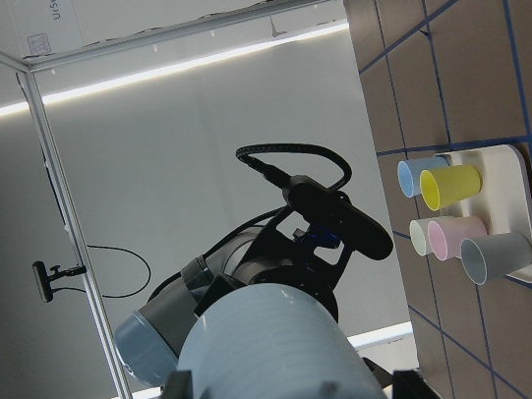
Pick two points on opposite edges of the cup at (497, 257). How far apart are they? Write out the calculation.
Physical span ~ 6.4 cm
Endpoints: (494, 235), (500, 276)
Span in pixels = sqrt((500 - 494)**2 + (276 - 235)**2) = 41 px
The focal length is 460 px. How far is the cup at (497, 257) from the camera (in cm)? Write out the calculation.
Distance = focal length * physical span / span in pixels = 460 * 6.4 / 41 = 71.8 cm
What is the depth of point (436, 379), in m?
1.321
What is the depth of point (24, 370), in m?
2.711
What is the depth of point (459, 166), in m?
0.817
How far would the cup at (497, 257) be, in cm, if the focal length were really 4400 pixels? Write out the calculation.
Distance = focal length * physical span / span in pixels = 4400 * 6.4 / 41 = 686.8 cm
